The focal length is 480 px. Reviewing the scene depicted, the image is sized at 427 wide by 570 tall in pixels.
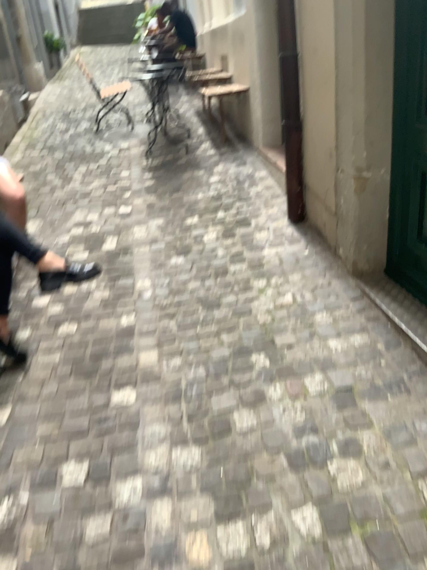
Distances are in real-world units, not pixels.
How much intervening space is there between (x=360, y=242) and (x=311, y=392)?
936mm

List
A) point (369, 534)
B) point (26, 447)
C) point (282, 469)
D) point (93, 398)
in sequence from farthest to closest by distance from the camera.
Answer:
1. point (93, 398)
2. point (26, 447)
3. point (282, 469)
4. point (369, 534)

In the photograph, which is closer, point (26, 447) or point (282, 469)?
point (282, 469)

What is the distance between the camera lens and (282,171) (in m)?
3.62

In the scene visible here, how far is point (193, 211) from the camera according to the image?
343 centimetres

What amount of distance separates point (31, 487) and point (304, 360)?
1.13 metres

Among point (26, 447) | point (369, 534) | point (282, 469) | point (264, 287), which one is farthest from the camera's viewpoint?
point (264, 287)

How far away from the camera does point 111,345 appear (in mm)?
2219

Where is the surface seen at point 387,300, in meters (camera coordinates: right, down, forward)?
(0.83, 0.10, 2.26)

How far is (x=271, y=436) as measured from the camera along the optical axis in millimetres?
1678

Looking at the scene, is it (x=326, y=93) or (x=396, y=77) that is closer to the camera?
(x=396, y=77)

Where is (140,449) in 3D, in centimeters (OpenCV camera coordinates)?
(-26, 61, 169)

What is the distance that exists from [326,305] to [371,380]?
0.54m

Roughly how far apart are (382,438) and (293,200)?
1771mm

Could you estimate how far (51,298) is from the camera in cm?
258

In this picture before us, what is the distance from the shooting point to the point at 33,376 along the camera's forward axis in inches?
81.0

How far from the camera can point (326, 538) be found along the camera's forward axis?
135 cm

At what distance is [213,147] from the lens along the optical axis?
4684 millimetres

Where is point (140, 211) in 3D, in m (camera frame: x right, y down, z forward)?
(-0.54, -0.50, 3.55)

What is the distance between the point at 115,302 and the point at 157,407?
2.68 ft

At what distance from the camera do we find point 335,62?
7.09 feet

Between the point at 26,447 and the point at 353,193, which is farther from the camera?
the point at 353,193

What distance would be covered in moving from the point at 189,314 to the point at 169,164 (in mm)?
2395
